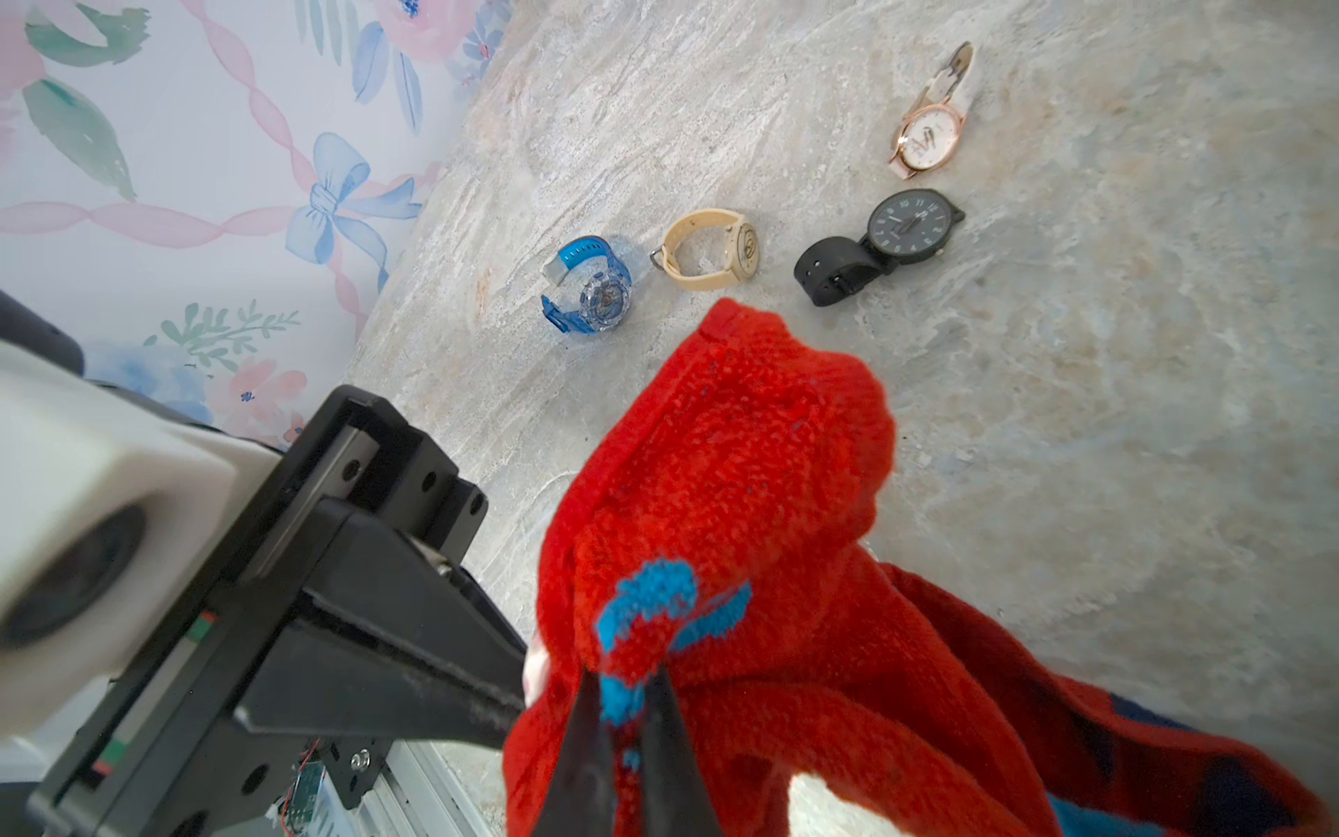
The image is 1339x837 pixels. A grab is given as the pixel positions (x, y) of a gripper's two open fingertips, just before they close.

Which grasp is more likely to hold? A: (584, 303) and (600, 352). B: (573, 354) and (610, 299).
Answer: A

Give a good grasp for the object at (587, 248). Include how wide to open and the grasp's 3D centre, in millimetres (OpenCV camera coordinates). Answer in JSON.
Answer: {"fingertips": [[545, 326], [630, 248]], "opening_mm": 90, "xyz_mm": [-42, -95, 369]}

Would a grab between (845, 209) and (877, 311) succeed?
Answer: Yes

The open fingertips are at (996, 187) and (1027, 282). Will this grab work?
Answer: No

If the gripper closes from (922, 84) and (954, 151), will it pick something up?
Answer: No

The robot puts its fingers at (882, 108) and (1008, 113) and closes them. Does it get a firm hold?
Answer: Yes

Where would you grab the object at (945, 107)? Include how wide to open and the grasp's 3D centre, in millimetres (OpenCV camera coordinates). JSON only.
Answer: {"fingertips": [[888, 121], [993, 112]], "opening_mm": 52, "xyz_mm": [167, -158, 262]}

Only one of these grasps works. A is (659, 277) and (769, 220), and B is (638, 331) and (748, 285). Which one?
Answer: A

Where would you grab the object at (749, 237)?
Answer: [[677, 304], [738, 206]]

